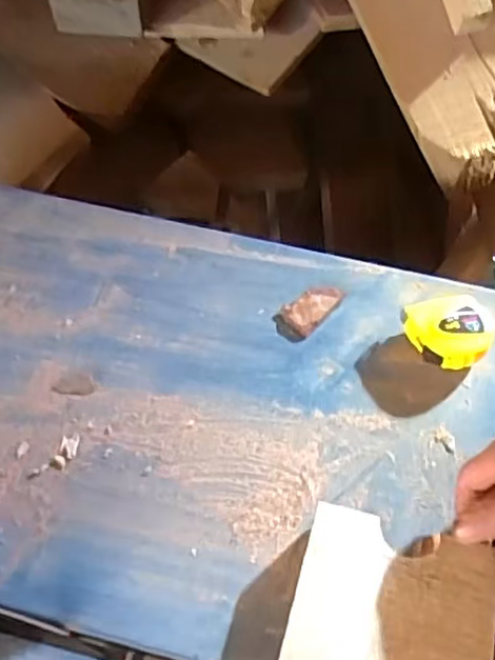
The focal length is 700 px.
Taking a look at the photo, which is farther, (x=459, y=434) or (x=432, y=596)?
(x=459, y=434)

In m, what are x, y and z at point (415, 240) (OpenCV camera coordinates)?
(0.371, -0.197, 1.518)

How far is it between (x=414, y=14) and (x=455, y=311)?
0.51 m

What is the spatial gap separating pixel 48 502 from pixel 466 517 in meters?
0.34

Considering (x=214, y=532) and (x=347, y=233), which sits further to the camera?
(x=347, y=233)

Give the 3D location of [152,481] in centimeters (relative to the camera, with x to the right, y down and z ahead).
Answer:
(-8.1, 12.9, 61.3)

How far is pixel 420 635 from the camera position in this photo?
49.1 centimetres

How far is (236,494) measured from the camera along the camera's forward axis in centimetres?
60.1

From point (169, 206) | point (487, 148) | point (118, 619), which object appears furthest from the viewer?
point (169, 206)

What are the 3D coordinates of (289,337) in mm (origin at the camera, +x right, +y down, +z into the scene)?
(41, 7, 675)

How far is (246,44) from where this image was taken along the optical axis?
1053mm

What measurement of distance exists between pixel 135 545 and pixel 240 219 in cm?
92.4

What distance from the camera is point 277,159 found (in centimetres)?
125.4

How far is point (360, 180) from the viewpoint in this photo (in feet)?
4.58

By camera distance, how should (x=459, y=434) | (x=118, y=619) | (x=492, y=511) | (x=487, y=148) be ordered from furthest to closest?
(x=487, y=148)
(x=459, y=434)
(x=118, y=619)
(x=492, y=511)

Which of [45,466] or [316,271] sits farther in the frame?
[316,271]

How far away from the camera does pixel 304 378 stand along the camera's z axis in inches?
25.55

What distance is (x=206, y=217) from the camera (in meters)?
1.21

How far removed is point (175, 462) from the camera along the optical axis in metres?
0.62

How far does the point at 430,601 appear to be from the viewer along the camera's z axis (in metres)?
0.50

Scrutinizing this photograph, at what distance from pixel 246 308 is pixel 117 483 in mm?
206

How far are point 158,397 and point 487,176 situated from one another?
51.9 centimetres

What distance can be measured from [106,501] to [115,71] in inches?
30.93
